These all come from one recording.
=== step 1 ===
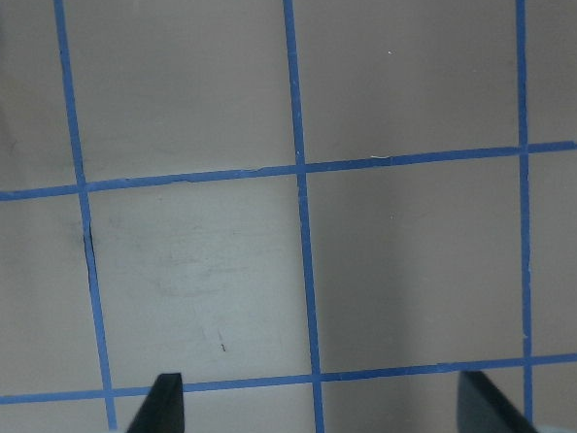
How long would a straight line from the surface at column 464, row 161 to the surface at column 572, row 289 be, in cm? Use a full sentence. The real-world distance between the surface at column 464, row 161 and the surface at column 572, row 289 is approximately 19.1 cm.
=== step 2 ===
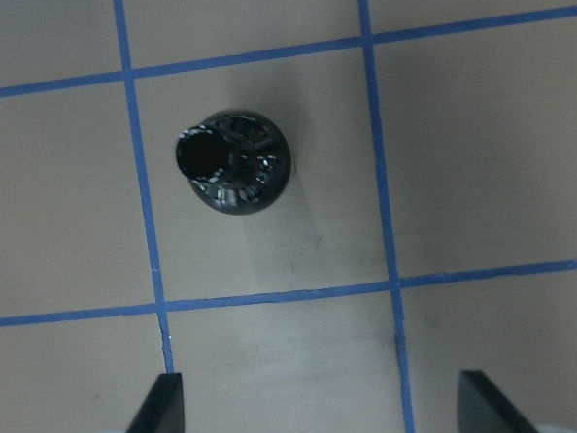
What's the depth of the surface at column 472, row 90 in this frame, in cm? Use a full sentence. From the viewpoint of this photo, the surface at column 472, row 90 is 43.5 cm away.
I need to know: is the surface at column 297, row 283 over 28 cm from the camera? yes
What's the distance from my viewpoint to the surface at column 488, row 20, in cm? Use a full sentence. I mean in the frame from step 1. The camera sees the surface at column 488, row 20 at a depth of 47.3 cm.
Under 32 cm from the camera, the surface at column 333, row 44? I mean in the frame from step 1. no
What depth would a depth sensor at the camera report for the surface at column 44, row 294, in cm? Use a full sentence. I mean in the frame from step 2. Relative to the camera, the surface at column 44, row 294 sits at a depth of 47.5 cm.
